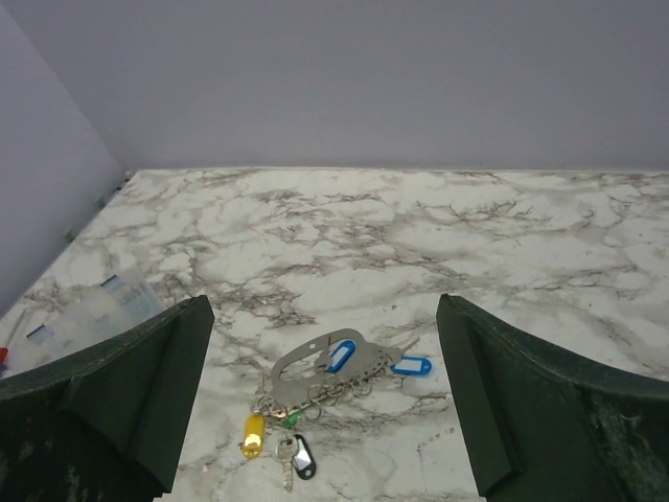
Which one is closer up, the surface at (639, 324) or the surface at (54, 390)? It's the surface at (54, 390).
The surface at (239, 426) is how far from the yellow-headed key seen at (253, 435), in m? Best guess: 0.026 metres.
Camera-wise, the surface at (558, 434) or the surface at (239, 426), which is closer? The closer one is the surface at (558, 434).
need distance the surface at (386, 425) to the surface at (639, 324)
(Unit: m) About 0.304 metres.
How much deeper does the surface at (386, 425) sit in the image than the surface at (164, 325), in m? Looks like 0.324 metres.
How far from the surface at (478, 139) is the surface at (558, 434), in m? It's about 0.654 metres.
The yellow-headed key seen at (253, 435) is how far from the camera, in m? 0.454 metres or so.
